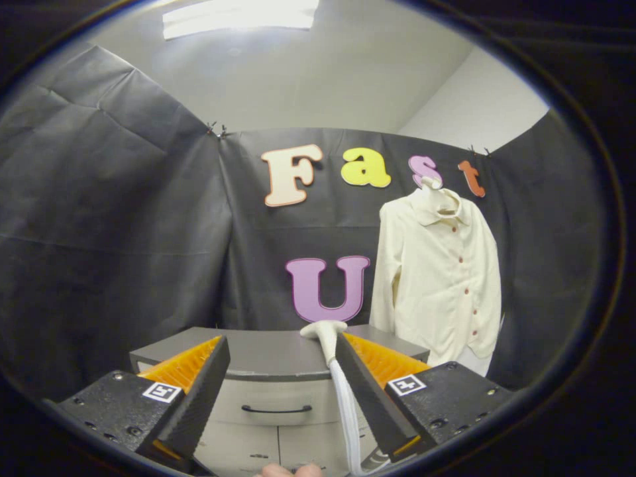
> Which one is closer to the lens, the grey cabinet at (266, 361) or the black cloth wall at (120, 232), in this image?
Pretty sure it's the grey cabinet.
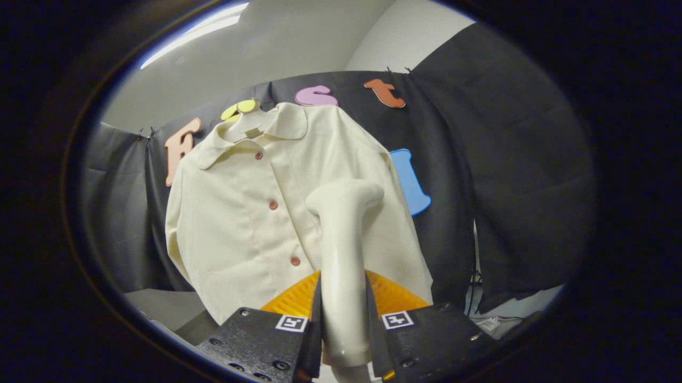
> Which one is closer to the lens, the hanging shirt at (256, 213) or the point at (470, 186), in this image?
Pretty sure it's the hanging shirt at (256, 213).
